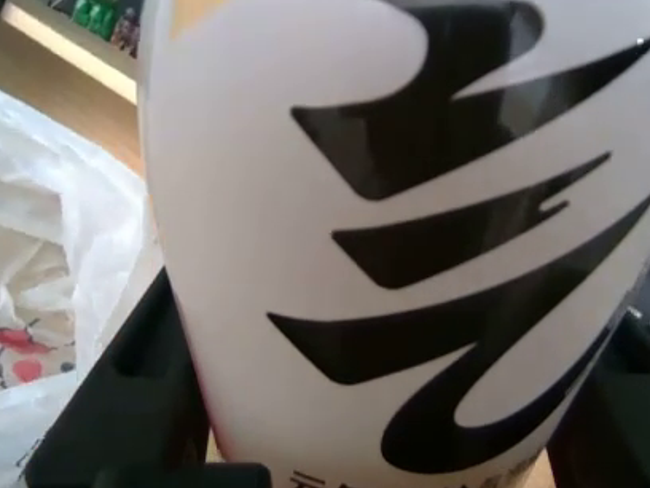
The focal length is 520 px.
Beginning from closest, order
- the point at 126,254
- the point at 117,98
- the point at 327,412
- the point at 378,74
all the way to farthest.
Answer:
the point at 378,74 < the point at 327,412 < the point at 126,254 < the point at 117,98

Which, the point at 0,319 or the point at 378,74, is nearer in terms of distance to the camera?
the point at 378,74

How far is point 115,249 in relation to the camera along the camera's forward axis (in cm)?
36.9

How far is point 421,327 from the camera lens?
60 mm

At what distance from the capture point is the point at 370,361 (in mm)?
63

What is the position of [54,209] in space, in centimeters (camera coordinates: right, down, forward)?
(-21.1, -2.7, 40.4)

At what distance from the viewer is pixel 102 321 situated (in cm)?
35.8

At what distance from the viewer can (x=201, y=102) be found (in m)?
0.054

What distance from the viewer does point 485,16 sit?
0.047 meters

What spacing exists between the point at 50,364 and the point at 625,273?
38.0 centimetres

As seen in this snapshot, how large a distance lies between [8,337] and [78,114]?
335 millimetres

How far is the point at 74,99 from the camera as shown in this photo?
0.606 meters

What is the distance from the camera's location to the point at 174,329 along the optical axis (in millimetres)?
89

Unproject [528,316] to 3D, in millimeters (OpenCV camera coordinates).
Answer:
(24, 9, 61)

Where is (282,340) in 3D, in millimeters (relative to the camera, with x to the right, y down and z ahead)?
(-5, 12, 64)

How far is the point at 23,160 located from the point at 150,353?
1.185 ft

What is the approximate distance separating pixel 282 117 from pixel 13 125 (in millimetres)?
397

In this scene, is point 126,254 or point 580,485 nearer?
point 580,485

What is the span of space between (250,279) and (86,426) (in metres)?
0.032

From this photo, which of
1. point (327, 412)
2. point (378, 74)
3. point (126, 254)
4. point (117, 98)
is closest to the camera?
point (378, 74)

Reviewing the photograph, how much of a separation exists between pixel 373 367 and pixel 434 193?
24 millimetres

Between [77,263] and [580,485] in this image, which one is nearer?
[580,485]

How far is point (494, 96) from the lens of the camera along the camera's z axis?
0.049 m
